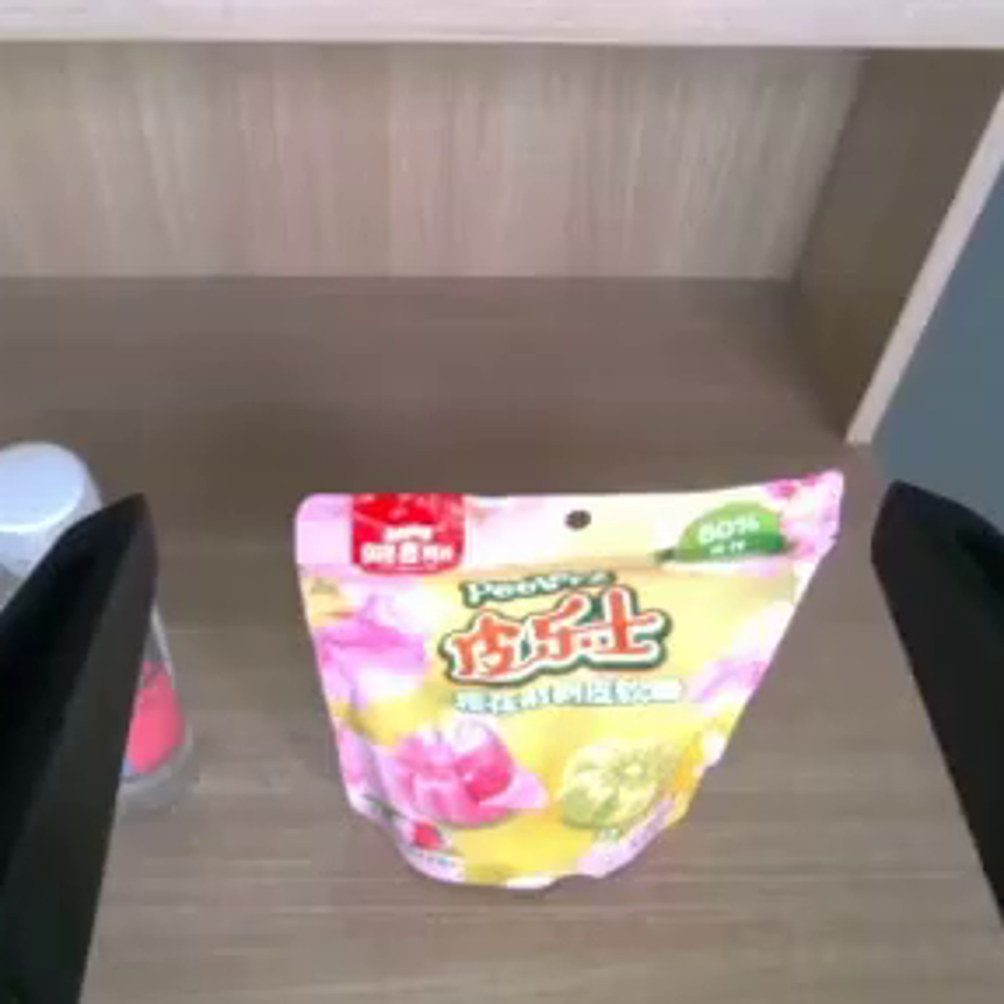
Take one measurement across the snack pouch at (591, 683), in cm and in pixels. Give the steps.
True size ≈ 15.4 cm
Endpoints: (322, 695), (759, 676)
Size in the image = sqrt((759 - 322)^2 + (695 - 676)^2) = 437 px
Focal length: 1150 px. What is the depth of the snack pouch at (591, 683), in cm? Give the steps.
Distance = focal length * true size / size in the image = 1150 * 15.4 / 437 = 40.5 cm
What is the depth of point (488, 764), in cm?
42.0
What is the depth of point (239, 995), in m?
0.463
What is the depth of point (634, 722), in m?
0.406
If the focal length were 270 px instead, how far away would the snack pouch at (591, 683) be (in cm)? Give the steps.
Distance = focal length * true size / size in the image = 270 * 15.4 / 437 = 9.5 cm
